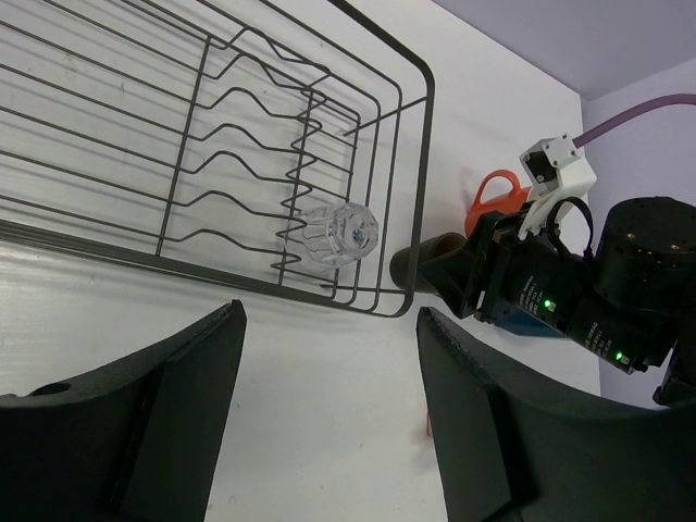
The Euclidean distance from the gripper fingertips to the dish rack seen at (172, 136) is 0.30 m.
